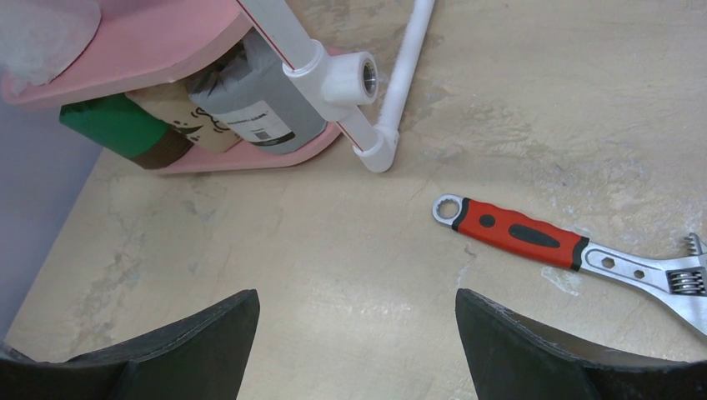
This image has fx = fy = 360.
distance left right from fingers to the wrench @ (669, 278)?
A) left: 9.1in
B) right: 9.1in
B) right: 9.1in
Distance from the jaw tips to the wrench @ (669, 278) along the approach axis?
A) 4.6in
B) 1.7in
C) 2.8in
C) 2.8in
